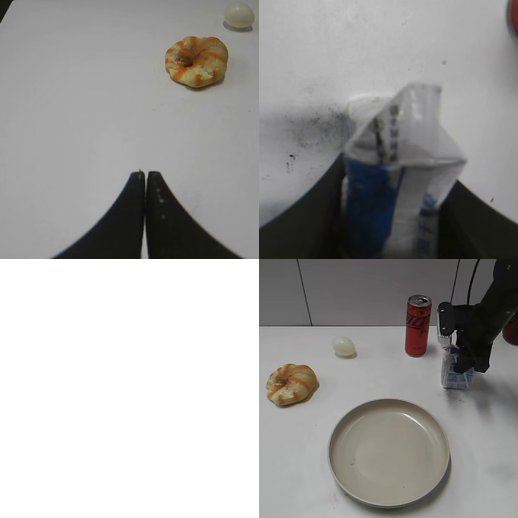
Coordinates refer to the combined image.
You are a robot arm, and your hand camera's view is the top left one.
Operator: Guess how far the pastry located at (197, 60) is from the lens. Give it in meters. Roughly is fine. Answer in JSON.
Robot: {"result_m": 0.40}
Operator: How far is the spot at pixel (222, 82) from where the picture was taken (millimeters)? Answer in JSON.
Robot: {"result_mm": 410}
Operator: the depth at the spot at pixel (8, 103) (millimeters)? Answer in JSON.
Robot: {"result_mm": 399}
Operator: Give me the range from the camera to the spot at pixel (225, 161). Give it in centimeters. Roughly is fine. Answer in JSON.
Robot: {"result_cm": 33}
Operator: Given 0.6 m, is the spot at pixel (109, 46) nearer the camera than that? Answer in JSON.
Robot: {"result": true}
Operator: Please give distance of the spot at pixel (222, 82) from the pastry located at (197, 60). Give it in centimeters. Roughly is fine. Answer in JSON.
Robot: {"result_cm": 5}
